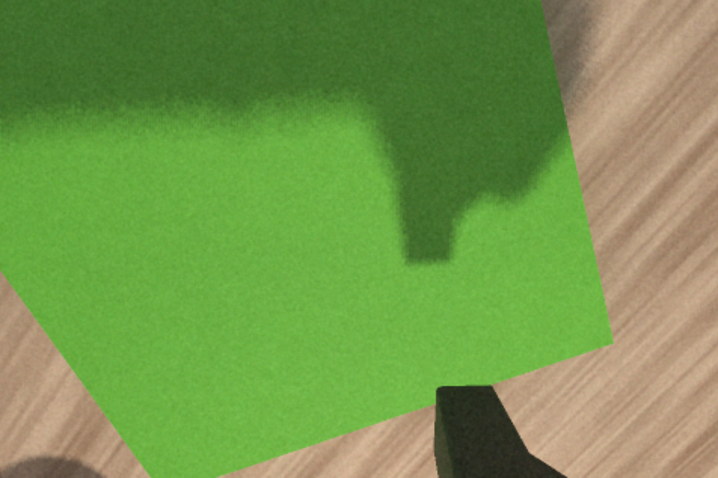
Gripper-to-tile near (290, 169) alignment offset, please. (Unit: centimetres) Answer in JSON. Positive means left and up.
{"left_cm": -1.3, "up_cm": 3.3}

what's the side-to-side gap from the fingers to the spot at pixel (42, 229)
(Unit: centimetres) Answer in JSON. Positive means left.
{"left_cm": 3.2}

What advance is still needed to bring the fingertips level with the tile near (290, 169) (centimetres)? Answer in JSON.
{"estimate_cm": 2.7}

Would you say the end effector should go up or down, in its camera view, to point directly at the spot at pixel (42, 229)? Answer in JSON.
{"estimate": "up"}

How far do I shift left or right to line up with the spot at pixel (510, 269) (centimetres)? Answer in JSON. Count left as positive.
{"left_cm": -5.7}

